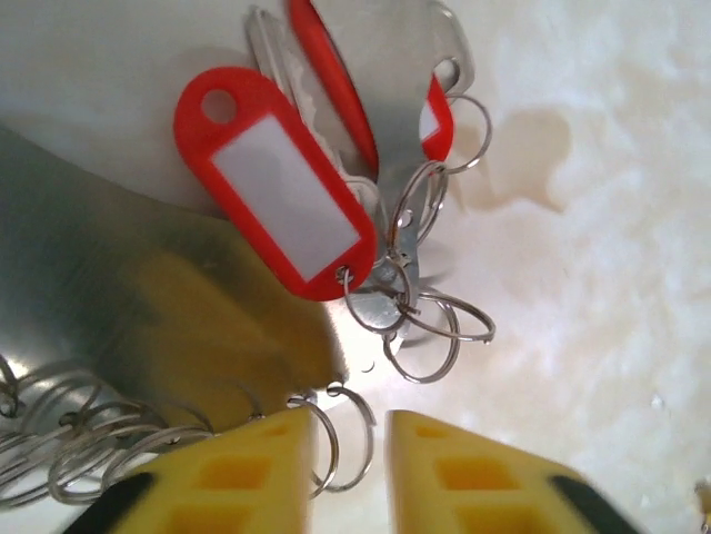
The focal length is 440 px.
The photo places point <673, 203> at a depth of 14.3 cm.
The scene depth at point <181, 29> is 7.7 cm.
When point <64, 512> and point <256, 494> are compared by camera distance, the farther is point <64, 512>.
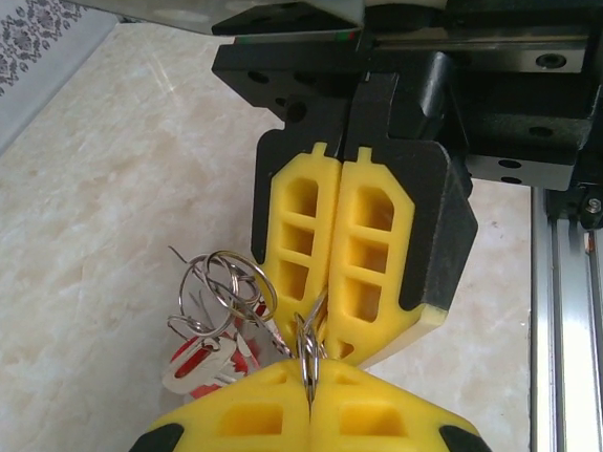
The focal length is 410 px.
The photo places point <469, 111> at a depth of 11.0 cm.
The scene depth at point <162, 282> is 42.3 cm.
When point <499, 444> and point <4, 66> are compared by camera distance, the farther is point <4, 66>.
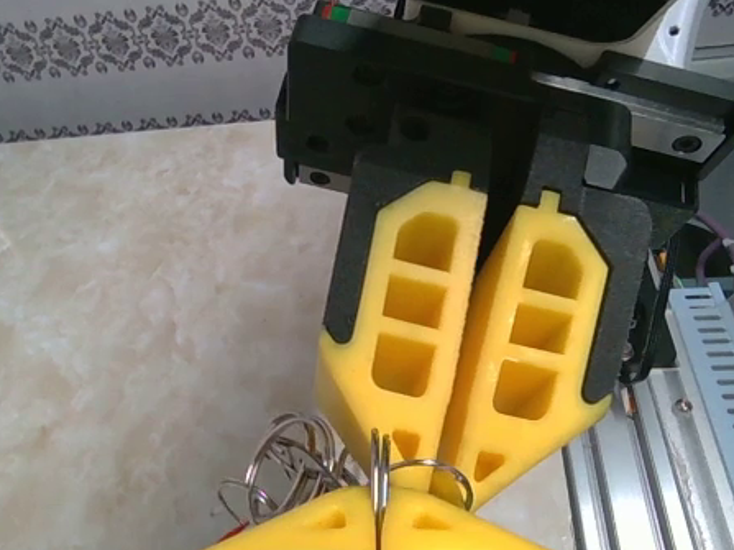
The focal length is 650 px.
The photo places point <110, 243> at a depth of 59.8 cm.
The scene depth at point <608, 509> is 36.9 cm.
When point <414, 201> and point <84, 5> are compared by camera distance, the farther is point <84, 5>.
